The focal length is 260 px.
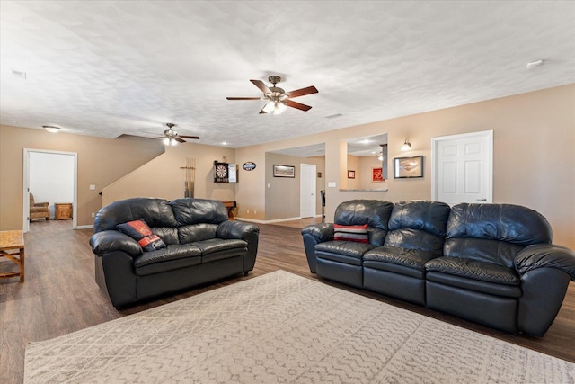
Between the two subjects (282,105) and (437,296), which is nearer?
(437,296)

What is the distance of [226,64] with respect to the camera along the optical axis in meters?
3.24

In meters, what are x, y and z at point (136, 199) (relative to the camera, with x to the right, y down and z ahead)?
(-1.99, 0.09, 3.45)

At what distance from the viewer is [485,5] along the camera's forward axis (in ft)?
7.30

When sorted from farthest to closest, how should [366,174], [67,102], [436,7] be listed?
[366,174]
[67,102]
[436,7]

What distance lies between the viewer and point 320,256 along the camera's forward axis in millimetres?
3373

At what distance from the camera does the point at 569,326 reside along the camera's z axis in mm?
2250

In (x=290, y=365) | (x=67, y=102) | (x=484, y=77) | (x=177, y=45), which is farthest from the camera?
(x=67, y=102)

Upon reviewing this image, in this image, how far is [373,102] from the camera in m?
4.70

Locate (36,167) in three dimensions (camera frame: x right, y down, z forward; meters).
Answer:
(-9.26, -0.89, 9.69)

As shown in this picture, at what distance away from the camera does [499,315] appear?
2.13m

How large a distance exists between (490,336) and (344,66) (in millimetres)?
3112

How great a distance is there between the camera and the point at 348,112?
532cm

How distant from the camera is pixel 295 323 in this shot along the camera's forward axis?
2.28m

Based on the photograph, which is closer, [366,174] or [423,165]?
[423,165]

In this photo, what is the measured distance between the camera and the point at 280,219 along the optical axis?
9.45 metres

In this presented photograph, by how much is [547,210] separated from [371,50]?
3.75m

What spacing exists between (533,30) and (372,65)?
4.96 ft

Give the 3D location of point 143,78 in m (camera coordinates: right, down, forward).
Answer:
(-2.01, -1.58, 3.67)

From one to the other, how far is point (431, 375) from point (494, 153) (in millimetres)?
4271

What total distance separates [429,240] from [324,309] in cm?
148

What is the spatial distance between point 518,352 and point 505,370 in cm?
29

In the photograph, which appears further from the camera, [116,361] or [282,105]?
[282,105]
